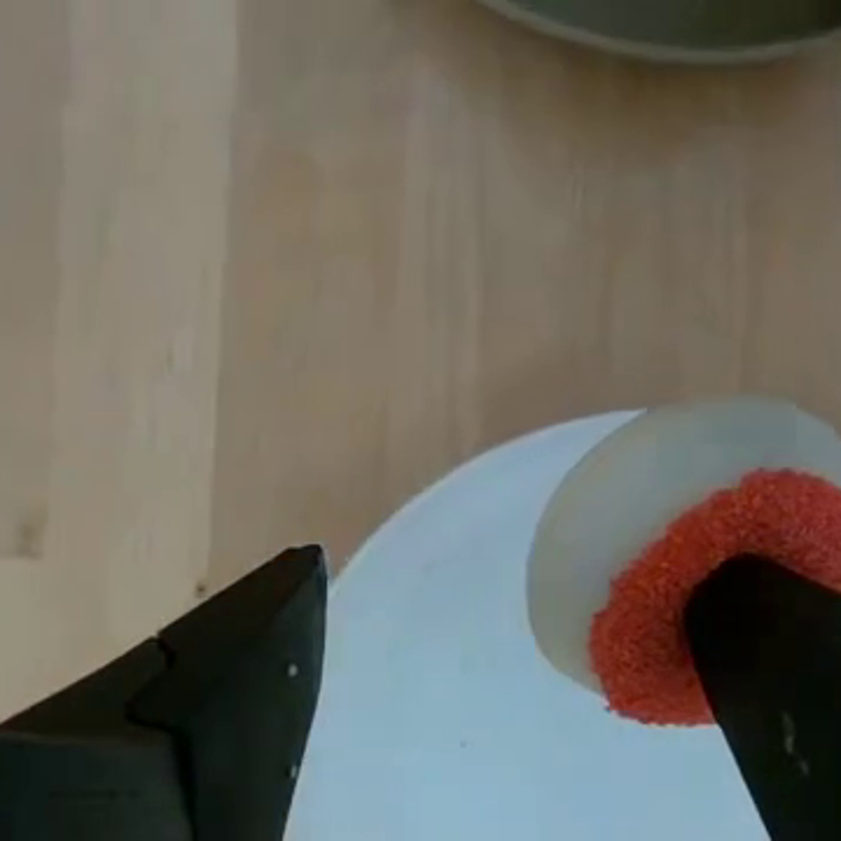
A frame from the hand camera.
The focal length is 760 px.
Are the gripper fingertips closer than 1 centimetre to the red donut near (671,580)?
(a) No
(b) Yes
a
